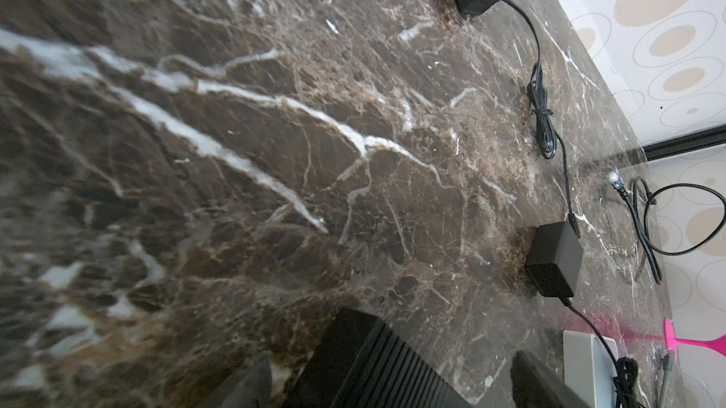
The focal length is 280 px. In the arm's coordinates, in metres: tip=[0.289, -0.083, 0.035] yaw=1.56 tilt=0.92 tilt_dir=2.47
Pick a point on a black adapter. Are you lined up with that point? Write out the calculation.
Black adapter: pixel (553, 260)
Going straight down, the gripper lands at: (375, 366)
Offset right in the image ≈ 0.165 m
Offset up in the image ≈ 0.040 m
Image right, in the arm's axes = (cos(yaw), sin(yaw)) = (cos(1.56), sin(1.56)) = (0.011, 1.000)
Image up, in the arm's axes = (-sin(yaw), cos(yaw)) = (-1.000, 0.011)
Move = offset right × image right + offset up × image up = 0.165 × (0.011, 1.000) + 0.040 × (-1.000, 0.011) = (-0.038, 0.165) m
Goal = tip + move = (0.289, -0.083) + (-0.038, 0.165) = (0.251, 0.082) m
Distance to move = √((-0.038)² + 0.165²) = 0.169 m
Lined up (within 0.02 m)? 0.169 ≥ 0.02, so no
